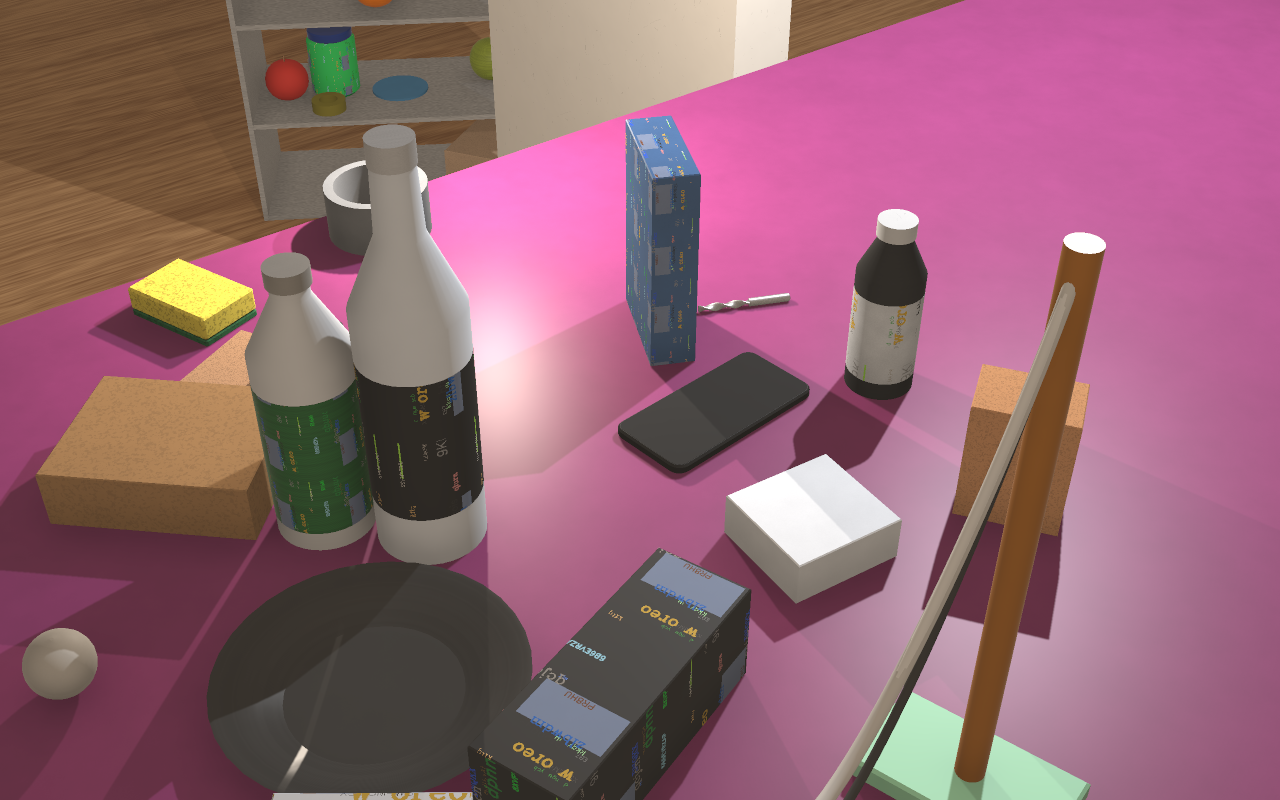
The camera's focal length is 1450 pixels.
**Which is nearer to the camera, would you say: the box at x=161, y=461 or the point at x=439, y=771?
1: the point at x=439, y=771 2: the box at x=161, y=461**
1

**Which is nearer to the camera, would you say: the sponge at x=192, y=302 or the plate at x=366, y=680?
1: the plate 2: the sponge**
1

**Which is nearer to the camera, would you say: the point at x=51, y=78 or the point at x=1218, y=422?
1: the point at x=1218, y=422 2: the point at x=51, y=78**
1

